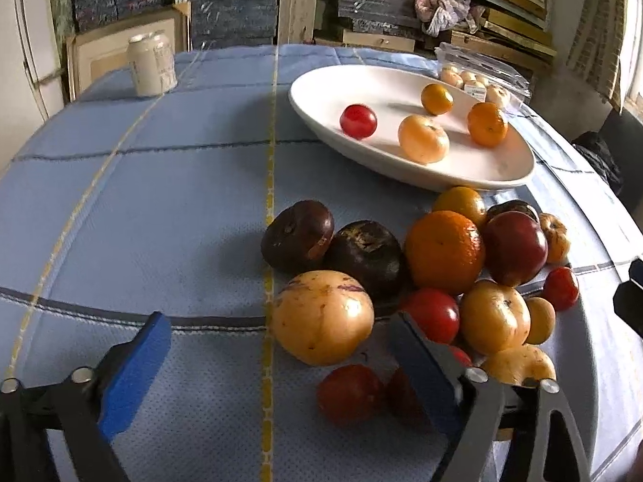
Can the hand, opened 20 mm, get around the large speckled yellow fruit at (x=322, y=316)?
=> Nope
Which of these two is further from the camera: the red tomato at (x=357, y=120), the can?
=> I think the can.
